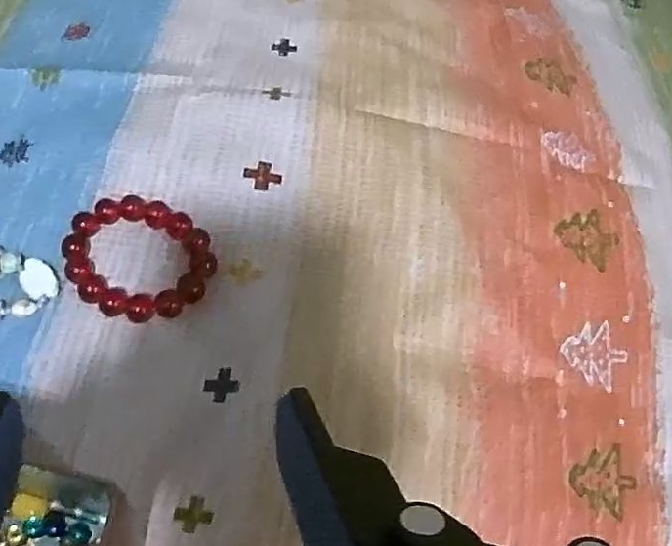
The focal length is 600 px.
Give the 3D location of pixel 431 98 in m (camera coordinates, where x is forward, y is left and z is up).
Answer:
(0.361, -0.063, 0.106)

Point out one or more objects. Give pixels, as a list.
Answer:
- multicoloured bead bracelet (54, 525)
- red bead bracelet (139, 258)

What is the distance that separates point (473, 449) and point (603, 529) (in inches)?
3.15

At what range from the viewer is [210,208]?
0.962 feet

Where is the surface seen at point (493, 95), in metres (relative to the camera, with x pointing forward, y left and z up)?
(0.375, -0.108, 0.112)

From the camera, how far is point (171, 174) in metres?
0.301

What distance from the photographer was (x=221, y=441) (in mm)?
236

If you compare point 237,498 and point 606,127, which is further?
point 606,127

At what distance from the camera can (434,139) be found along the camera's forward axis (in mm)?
342

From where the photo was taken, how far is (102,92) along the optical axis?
12.77 inches

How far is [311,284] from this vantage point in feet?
0.923

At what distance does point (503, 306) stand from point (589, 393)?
64 millimetres

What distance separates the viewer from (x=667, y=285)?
1.067ft

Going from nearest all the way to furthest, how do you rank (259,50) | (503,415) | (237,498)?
(237,498) < (503,415) < (259,50)

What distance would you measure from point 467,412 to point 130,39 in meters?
0.300

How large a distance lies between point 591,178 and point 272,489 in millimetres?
267

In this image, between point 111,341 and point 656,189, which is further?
point 656,189

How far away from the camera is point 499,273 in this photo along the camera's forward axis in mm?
305
